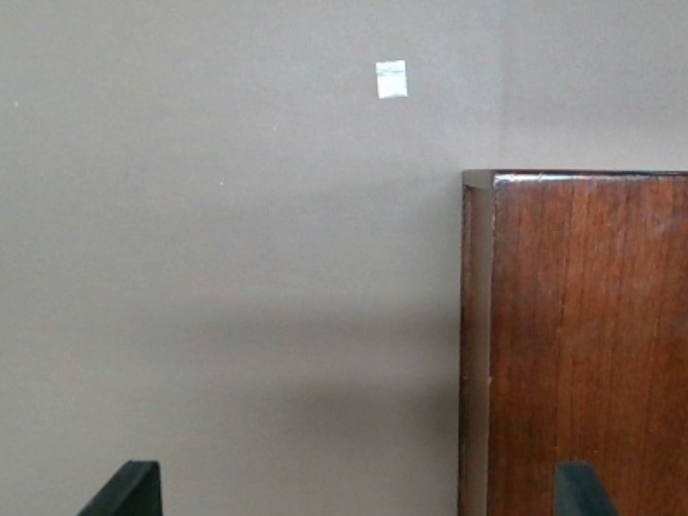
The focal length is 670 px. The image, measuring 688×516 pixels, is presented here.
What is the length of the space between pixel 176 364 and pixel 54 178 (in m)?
0.188

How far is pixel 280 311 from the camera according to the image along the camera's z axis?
57.8cm

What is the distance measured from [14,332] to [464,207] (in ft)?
1.308

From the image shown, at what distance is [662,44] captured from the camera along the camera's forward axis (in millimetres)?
525

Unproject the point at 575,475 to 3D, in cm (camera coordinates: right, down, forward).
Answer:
(5.0, 4.7, 14.2)

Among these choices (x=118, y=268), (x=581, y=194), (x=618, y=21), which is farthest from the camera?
(x=118, y=268)

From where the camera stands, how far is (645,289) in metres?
0.344

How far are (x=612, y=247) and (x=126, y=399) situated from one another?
0.435 m

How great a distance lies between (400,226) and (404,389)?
140 mm

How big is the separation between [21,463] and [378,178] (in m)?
0.399

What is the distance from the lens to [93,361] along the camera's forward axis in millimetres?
597

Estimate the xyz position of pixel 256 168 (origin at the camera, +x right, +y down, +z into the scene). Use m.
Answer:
(-0.073, -0.075, 0.565)

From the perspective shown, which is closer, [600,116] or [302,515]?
[600,116]

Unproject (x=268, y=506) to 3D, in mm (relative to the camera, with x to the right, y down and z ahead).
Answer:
(-65, 217, 599)

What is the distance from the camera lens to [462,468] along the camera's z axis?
1.767 ft

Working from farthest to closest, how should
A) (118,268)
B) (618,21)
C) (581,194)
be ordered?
(118,268)
(618,21)
(581,194)

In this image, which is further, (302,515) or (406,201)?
(302,515)

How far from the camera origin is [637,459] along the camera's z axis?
1.168 ft

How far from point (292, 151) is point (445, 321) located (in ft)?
0.634

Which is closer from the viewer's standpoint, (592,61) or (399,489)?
(592,61)

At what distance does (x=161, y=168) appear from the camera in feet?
1.876

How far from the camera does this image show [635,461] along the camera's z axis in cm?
35.6

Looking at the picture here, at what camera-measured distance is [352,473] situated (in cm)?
58.9
